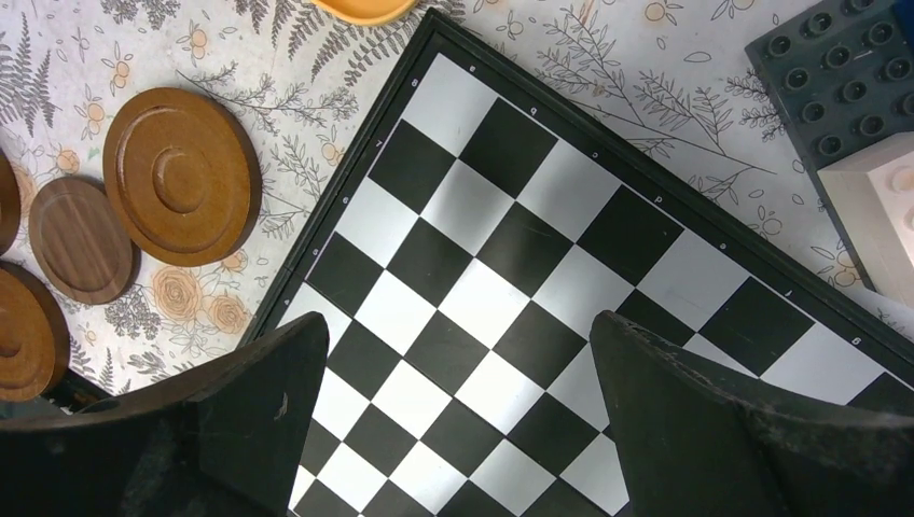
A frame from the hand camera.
Point to the black-and-white chequered board, then give the depth in mm.

(539,248), 231 mm

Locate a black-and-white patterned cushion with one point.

I don't see any black-and-white patterned cushion in this image.

Lateral shift needed to align the end effector with the dark grey studded block at (841,65)? Report lengths in mm. A rough figure will do.

Around 160 mm to the right.

Give the pixel coordinates of a white block.

(884,215)

